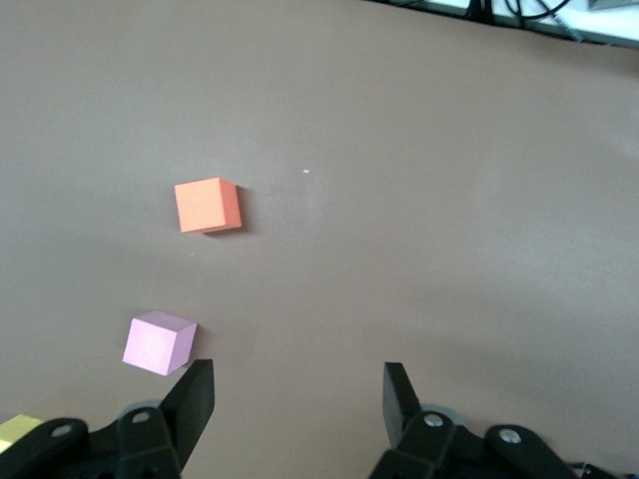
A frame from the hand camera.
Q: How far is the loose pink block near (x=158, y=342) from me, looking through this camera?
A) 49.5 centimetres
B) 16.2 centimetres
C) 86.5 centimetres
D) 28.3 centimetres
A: A) 49.5 centimetres
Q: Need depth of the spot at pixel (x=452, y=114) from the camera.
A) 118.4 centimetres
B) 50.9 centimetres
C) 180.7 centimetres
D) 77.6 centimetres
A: B) 50.9 centimetres
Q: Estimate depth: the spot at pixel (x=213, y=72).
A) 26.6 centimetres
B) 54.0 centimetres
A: B) 54.0 centimetres
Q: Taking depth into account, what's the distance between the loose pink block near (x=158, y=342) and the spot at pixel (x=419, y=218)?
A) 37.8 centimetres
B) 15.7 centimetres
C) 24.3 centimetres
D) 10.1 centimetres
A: A) 37.8 centimetres
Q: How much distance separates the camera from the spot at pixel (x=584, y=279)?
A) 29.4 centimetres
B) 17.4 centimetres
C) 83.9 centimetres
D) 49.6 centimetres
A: D) 49.6 centimetres
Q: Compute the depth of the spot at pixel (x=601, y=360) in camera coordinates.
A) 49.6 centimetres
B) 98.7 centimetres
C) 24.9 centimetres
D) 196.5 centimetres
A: A) 49.6 centimetres
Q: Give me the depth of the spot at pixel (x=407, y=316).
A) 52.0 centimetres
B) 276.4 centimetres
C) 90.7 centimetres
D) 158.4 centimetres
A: A) 52.0 centimetres
